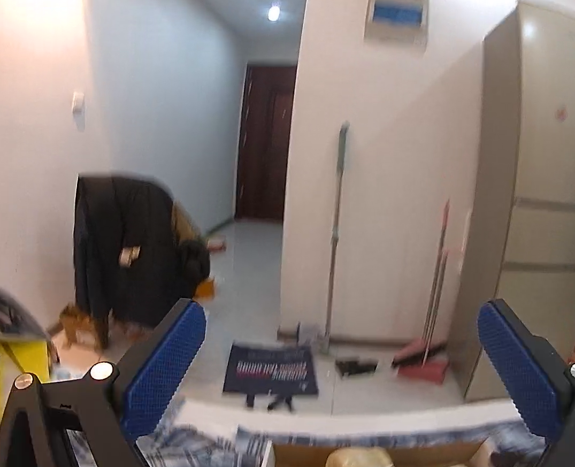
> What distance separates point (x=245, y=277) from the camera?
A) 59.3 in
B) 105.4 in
B) 105.4 in
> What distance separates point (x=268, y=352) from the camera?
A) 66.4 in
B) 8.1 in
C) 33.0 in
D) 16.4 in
A) 66.4 in
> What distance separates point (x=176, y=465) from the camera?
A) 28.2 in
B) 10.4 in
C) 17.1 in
B) 10.4 in
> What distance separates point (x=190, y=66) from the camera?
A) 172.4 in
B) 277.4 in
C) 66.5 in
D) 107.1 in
D) 107.1 in
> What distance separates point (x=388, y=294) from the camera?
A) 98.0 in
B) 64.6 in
B) 64.6 in
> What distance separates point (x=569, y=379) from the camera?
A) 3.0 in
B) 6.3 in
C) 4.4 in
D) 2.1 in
D) 2.1 in
